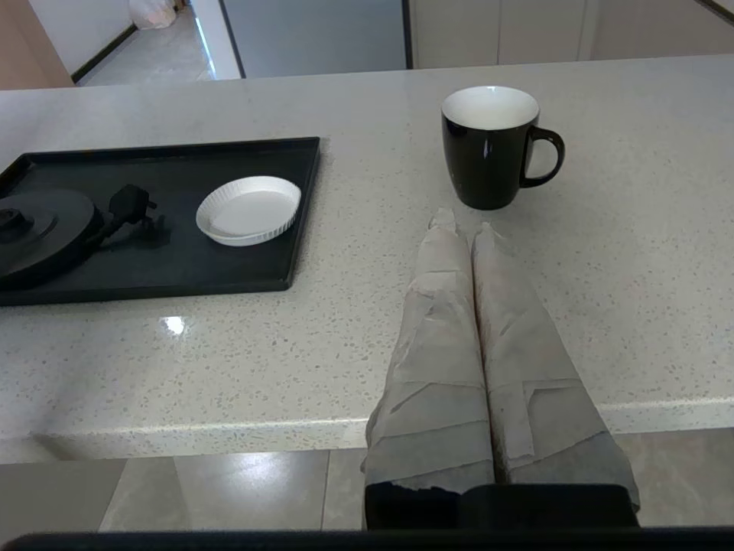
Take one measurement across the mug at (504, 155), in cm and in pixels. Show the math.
Real span ≈ 10.9 cm
Edge pixels: (488, 86), (515, 196)
Span in the image = √((515 − 488)² + (196 − 86)²) = 113 px
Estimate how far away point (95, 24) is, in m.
3.166
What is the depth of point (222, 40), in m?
1.559
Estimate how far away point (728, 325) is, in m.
0.385
